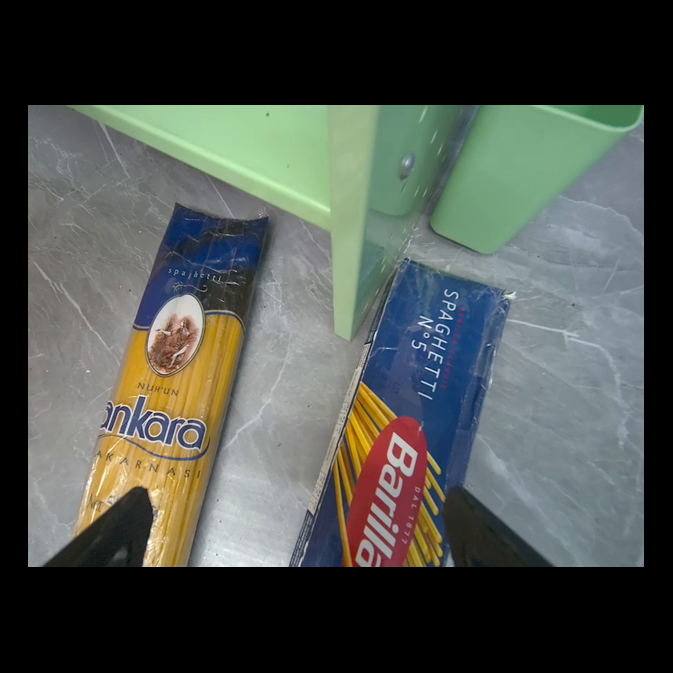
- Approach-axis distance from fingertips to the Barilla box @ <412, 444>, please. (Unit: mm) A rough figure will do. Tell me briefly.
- 50 mm in the pointing direction.
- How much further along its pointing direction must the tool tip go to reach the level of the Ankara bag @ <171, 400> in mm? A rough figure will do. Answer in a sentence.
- That'd be 88 mm.
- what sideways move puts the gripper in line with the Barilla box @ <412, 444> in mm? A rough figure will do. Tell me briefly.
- Something like 60 mm right.
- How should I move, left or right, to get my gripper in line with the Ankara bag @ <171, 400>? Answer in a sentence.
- For the Ankara bag @ <171, 400>, it's left.
